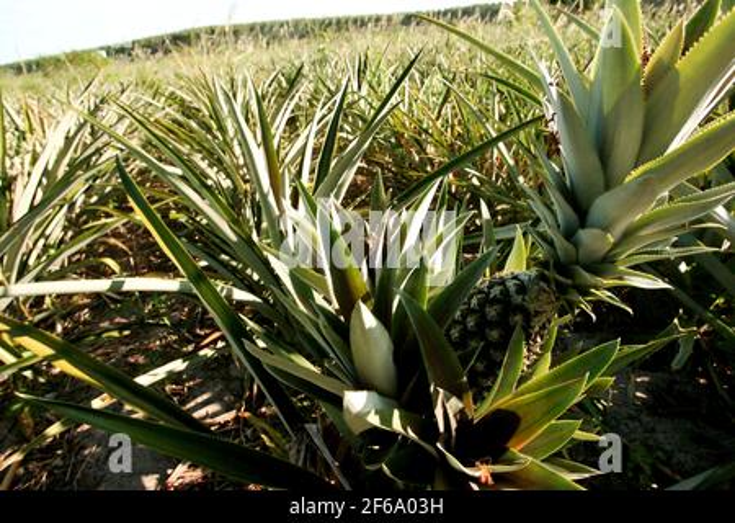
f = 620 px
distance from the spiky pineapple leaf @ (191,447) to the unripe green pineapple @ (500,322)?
351 mm

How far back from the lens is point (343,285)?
671 mm

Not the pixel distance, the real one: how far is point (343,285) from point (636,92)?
350 mm

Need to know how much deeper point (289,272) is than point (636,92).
114 mm

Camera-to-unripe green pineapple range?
678 mm

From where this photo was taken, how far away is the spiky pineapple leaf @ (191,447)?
624 mm

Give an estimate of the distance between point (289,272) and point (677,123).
432 mm

